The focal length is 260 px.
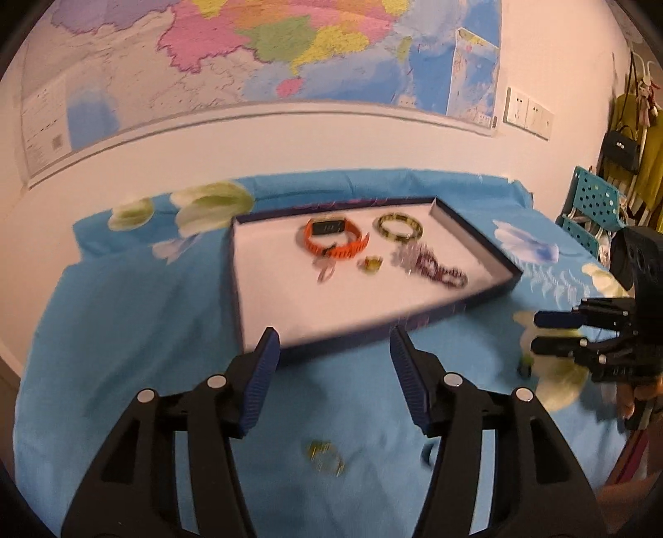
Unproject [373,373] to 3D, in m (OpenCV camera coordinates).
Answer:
(0.030, 0.080, 0.179)

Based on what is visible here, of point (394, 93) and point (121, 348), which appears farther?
point (394, 93)

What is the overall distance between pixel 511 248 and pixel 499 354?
0.215m

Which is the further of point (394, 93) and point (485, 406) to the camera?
point (394, 93)

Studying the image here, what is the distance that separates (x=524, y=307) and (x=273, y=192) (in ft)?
1.196

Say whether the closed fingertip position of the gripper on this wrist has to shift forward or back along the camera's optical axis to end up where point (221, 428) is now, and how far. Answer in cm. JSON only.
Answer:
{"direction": "back", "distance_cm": 7.6}

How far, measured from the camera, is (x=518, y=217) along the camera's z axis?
0.423 meters

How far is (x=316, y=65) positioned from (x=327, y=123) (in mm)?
94

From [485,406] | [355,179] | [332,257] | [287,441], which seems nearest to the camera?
[485,406]

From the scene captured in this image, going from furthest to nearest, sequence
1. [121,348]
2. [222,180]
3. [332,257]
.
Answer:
[222,180], [332,257], [121,348]

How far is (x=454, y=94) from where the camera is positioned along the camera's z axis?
1.126 feet

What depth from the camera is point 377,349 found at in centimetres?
19.5

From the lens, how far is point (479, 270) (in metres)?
0.280

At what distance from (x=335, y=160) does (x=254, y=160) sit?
124mm

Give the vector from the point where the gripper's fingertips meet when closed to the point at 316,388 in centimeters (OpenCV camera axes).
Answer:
(-1.2, 5.2, 3.6)

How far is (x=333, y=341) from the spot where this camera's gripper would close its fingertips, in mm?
45

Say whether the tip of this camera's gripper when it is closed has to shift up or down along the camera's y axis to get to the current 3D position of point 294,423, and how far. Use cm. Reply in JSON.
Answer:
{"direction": "down", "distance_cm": 6.9}

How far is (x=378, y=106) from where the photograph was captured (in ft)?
1.091

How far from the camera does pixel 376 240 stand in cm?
30.8

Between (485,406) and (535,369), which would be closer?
(485,406)

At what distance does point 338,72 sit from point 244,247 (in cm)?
27.4

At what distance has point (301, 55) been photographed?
252mm

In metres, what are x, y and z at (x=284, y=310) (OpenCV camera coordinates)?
(-0.043, 0.038, 0.218)

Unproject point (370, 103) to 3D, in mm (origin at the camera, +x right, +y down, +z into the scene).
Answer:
(55, -247, 327)

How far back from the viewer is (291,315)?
0.704 ft

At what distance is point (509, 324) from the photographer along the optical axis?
216 millimetres

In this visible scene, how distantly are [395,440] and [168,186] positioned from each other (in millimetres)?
406
